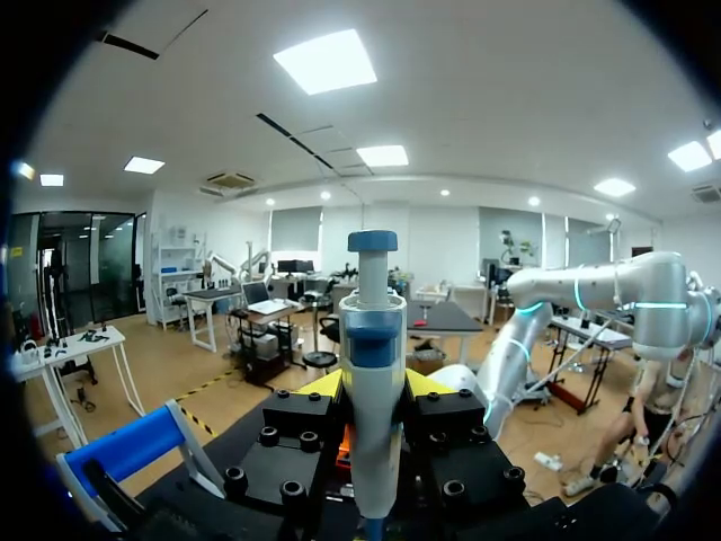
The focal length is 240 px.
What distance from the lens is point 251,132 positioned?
6.586 ft

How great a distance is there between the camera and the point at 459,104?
154.8 cm

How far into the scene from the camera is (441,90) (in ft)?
4.602

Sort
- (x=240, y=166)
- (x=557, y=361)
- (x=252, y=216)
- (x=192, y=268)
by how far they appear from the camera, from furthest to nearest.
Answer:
(x=252, y=216) → (x=192, y=268) → (x=240, y=166) → (x=557, y=361)

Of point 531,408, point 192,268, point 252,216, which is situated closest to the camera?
point 531,408

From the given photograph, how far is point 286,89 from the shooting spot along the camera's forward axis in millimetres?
1385

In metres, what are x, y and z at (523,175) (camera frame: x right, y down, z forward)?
(2.279, -1.605, 2.816)

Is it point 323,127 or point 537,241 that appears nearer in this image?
point 323,127

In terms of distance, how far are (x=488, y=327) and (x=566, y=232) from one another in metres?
3.098

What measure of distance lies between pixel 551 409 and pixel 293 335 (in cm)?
300.3

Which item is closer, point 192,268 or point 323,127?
point 323,127

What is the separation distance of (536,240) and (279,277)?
6144mm

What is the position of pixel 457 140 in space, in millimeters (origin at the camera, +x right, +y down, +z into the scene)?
(976, -1604, 2245)

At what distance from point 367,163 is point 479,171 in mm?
1678

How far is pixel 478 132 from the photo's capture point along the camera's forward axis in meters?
1.975

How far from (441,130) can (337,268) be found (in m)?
4.074

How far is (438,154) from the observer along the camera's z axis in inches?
107.28

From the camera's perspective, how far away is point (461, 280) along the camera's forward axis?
5.027 metres

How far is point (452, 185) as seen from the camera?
3.641 m

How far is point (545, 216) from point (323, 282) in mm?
5397

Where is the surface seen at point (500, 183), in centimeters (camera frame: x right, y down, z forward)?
(203.1, -155.5, 315.0)

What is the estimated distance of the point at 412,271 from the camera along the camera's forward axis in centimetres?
522.1
